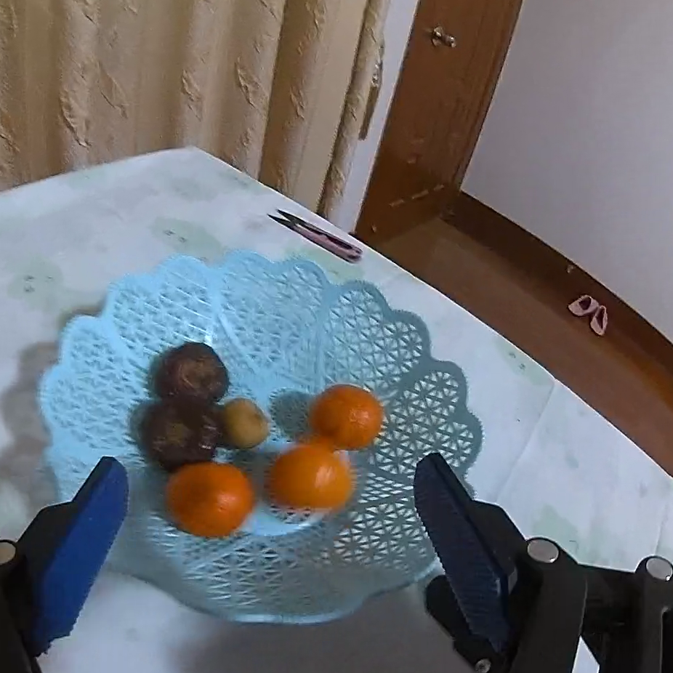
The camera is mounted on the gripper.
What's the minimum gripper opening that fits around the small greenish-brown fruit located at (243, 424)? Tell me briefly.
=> Just about 0.024 meters.
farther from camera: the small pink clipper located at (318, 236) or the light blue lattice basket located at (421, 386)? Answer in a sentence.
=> The small pink clipper is further away.
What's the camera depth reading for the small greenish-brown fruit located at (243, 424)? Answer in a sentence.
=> It's roughly 0.228 meters from the lens.
